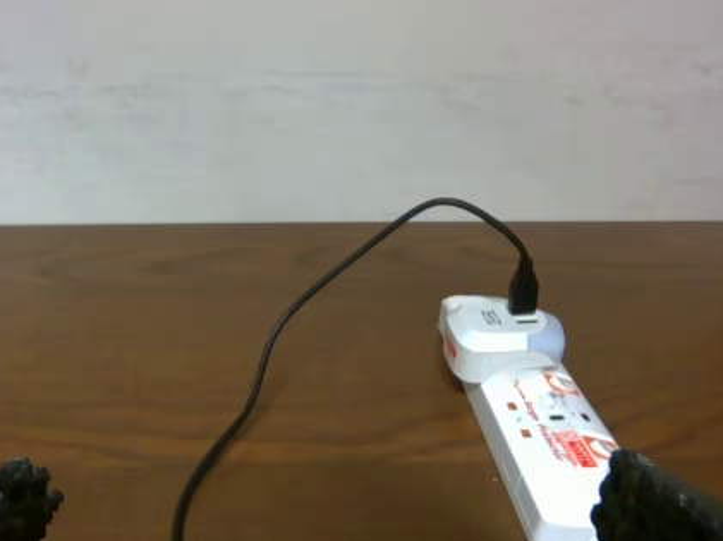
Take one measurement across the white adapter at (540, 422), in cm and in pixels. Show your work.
Real size ≈ 15.8 cm
Edges: (483, 297), (594, 539)
Size in the image = √((594 − 483)² + (539 − 297)²) = 266 px
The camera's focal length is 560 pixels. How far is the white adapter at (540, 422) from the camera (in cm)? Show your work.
Distance = focal length × real size ÷ size in the image = 560 × 15.8 ÷ 266 = 33.3 cm
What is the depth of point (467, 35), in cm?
52.3
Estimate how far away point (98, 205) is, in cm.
59.9
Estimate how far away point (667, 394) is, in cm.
37.4
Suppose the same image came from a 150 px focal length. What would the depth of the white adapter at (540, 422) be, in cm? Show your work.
Distance = focal length × real size ÷ size in the image = 150 × 15.8 ÷ 266 = 8.9 cm
